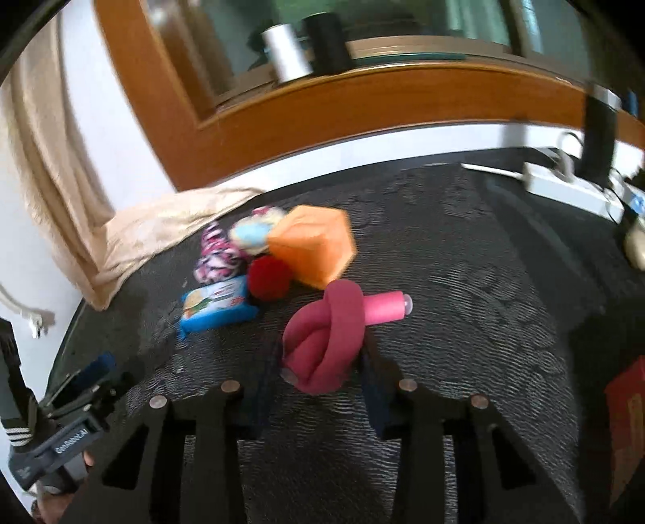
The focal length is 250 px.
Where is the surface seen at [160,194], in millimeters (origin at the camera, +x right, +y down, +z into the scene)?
(-316, -162, 408)

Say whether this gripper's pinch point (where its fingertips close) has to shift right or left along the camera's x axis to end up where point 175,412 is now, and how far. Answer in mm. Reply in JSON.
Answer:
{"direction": "left", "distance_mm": 49}

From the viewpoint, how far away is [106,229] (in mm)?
387

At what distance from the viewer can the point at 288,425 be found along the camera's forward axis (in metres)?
0.15

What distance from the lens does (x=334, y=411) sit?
14.8 cm

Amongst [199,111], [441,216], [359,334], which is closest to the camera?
[359,334]

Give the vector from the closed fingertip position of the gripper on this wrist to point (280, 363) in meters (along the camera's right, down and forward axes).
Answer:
(-0.017, 0.003, -0.024)

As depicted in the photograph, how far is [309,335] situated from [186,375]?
160mm

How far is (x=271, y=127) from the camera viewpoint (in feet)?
1.09

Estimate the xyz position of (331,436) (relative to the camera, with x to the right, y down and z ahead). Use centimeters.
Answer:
(0.9, 10.5, 13.7)

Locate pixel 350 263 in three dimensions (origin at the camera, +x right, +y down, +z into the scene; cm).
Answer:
(3.2, -1.1, 23.7)

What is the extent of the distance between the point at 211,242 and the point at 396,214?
0.21m

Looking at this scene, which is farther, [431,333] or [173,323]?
[173,323]

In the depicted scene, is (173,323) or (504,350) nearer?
(504,350)

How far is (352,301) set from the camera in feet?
0.38

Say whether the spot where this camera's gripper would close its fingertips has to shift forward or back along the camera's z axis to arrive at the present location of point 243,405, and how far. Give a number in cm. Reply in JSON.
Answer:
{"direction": "back", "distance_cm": 5.8}

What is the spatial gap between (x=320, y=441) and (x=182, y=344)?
0.576 feet

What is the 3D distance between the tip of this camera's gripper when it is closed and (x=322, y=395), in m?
0.06

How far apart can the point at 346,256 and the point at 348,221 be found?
0.217 feet

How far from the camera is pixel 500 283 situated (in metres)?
0.17

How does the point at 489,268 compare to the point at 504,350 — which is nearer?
the point at 504,350

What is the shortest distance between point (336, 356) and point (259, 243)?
6.31 inches

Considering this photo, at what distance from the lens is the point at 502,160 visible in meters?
0.29

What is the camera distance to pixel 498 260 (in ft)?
0.60

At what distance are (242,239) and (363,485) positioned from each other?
9.04 inches

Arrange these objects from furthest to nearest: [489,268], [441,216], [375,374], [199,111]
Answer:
[199,111] > [441,216] > [489,268] > [375,374]

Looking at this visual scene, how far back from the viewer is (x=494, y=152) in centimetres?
31.7
